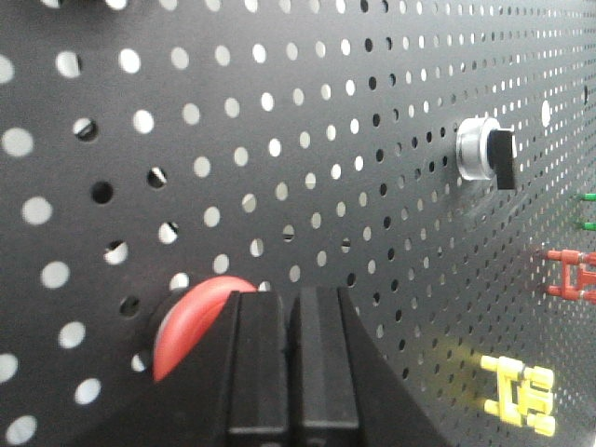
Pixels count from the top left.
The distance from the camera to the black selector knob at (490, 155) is 25.1cm.
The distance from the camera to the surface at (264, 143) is 15.5cm.
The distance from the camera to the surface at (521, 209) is 34.1cm.
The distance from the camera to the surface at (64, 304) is 11.4cm.
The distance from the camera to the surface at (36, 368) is 11.0cm.
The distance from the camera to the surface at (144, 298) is 12.9cm.
